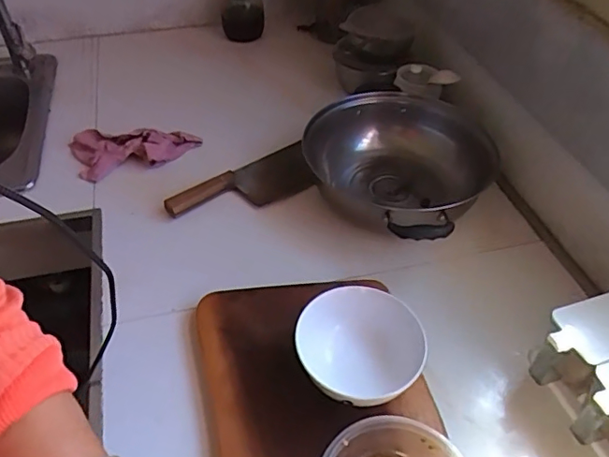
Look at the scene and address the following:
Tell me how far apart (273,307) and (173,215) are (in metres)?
0.242

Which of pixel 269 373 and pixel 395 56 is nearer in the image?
pixel 269 373

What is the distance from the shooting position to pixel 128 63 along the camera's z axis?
3.832 feet

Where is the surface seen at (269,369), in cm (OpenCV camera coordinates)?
(-3.7, 15.0, 56.3)

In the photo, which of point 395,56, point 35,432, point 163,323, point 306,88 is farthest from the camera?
point 306,88

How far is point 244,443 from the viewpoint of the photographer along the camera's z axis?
1.739 feet

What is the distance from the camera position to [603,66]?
639 millimetres

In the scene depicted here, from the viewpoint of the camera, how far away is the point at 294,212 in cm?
77.3

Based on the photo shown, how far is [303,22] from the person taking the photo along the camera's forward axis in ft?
4.114

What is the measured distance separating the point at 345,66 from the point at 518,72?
0.963 ft

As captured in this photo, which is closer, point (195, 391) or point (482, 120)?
point (195, 391)

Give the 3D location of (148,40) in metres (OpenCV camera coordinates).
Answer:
(-0.346, -0.415, 1.163)

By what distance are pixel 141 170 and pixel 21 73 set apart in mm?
426

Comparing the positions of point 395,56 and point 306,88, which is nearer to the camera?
point 395,56

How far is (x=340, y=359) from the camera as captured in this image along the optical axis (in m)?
0.554

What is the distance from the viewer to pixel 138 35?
1162 millimetres

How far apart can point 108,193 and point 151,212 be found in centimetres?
8.1

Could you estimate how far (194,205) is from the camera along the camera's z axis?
2.540 feet

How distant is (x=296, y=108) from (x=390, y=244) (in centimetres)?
43.0

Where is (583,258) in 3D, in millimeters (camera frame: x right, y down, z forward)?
(366, 40, 706)

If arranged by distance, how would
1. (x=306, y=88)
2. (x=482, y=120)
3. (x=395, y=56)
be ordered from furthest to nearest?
(x=306, y=88), (x=395, y=56), (x=482, y=120)

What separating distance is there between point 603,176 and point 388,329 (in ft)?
1.180

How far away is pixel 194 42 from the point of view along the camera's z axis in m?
1.161
